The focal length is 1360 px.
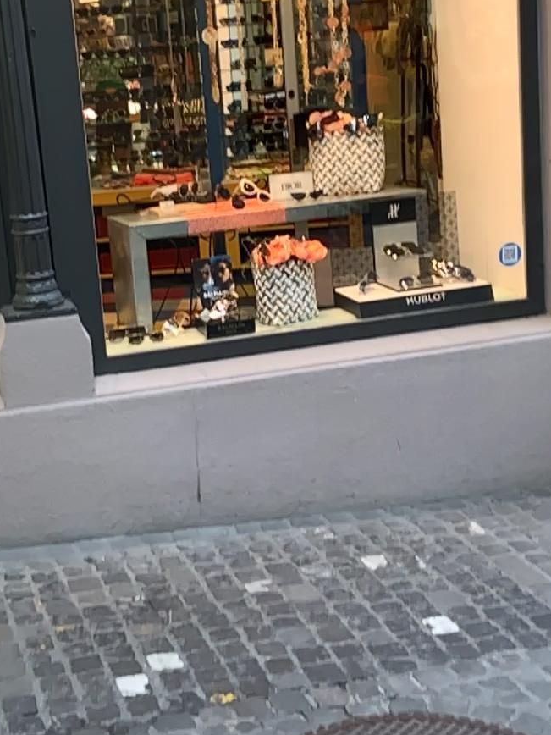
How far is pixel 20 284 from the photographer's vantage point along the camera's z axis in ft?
14.7

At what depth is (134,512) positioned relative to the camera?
4636 millimetres

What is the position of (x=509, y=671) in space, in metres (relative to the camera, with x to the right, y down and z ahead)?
(0.62, 0.80, 3.68)

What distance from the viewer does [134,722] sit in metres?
3.42

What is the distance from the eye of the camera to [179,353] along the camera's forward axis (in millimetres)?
4734

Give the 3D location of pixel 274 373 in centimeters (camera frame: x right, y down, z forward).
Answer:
(0, 2, 467)

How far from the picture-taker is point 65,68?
440 cm

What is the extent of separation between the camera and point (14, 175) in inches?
173

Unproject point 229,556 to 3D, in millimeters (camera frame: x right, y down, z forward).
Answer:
(-149, 616, 4449)

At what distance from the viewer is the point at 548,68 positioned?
4778 mm

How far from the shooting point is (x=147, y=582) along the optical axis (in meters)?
4.26

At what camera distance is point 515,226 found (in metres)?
5.00
